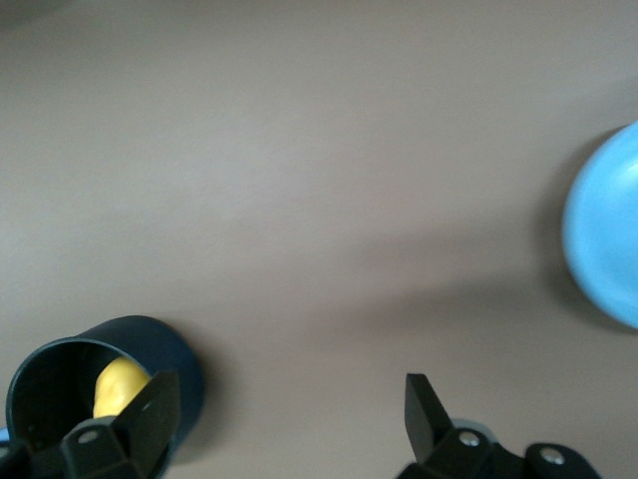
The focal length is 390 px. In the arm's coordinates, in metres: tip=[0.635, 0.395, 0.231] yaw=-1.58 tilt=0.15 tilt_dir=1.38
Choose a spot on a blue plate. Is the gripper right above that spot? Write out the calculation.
Blue plate: at (601, 209)
Spot straight below the gripper: (343, 277)
Gap right in the image ≈ 0.235 m
Gap up in the image ≈ 0.070 m
Image right, in the arm's axes = (cos(yaw), sin(yaw)) = (cos(-1.58), sin(-1.58)) = (-0.009, -1.000)
Image up, in the arm's axes = (-sin(yaw), cos(yaw)) = (1.000, -0.009)
Move = gap right × image right + gap up × image up = 0.235 × (-0.009, -1.000) + 0.070 × (1.000, -0.009) = (0.068, -0.236) m
Target = tip + move = (0.635, 0.395) + (0.068, -0.236) = (0.703, 0.159) m
Length of the move = √(0.068² + (-0.236)²) = 0.246 m
Lined up (within 0.02 m)? 0.246 ≥ 0.02, so no
